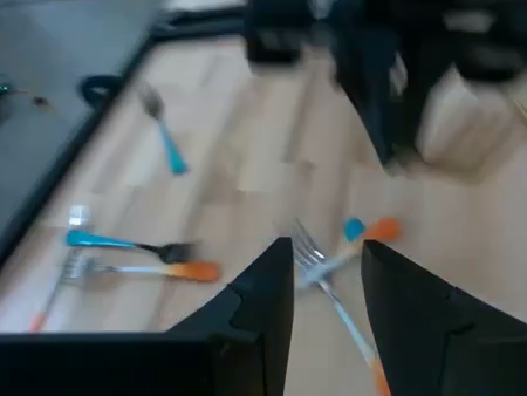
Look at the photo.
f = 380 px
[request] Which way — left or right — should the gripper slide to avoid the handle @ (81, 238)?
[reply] right
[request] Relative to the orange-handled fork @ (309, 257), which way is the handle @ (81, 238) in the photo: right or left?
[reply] left
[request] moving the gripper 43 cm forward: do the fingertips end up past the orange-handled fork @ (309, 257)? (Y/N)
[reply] Y
